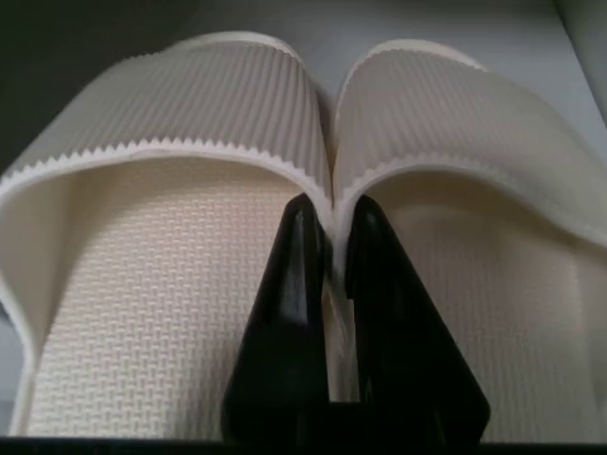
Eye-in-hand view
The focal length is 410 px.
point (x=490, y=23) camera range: 22.5cm.
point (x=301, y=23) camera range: 23.1cm.
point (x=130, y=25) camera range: 23.6cm.
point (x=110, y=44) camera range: 22.9cm.
